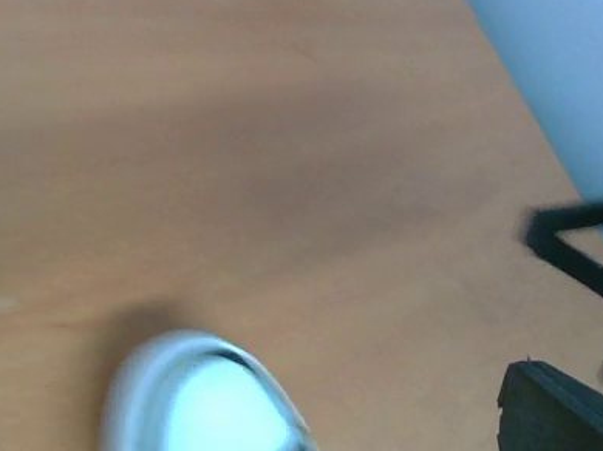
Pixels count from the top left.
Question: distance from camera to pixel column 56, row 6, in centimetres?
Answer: 29.1 centimetres

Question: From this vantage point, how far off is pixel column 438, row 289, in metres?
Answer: 0.409 metres

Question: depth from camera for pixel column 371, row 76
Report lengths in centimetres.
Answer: 46.0 centimetres

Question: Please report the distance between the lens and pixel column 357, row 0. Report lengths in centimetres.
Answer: 49.5 centimetres

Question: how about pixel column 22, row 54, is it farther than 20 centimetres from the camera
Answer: yes

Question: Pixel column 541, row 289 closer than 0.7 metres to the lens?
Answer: yes

